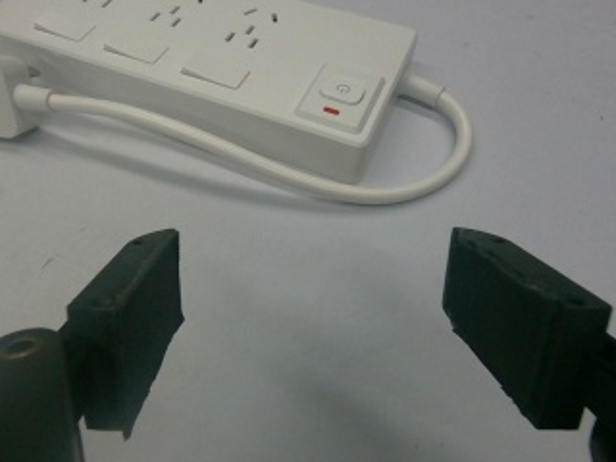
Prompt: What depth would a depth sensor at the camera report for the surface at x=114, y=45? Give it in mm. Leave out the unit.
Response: 194

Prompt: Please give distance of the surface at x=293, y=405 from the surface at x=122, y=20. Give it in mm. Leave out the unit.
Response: 200

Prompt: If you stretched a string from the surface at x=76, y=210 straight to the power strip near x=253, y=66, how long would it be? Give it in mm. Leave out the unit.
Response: 102

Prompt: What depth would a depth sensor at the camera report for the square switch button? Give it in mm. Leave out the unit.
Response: 179

